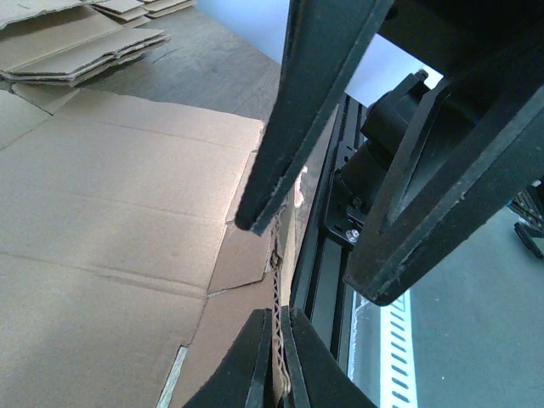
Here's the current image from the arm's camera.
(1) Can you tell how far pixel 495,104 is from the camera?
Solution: approximately 0.062 meters
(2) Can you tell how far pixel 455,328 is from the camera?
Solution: approximately 0.358 meters
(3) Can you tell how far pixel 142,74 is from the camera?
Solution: approximately 0.381 meters
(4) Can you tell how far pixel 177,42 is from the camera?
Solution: approximately 0.467 meters
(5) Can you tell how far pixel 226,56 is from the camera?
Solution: approximately 0.515 meters
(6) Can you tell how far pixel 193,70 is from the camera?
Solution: approximately 0.442 meters
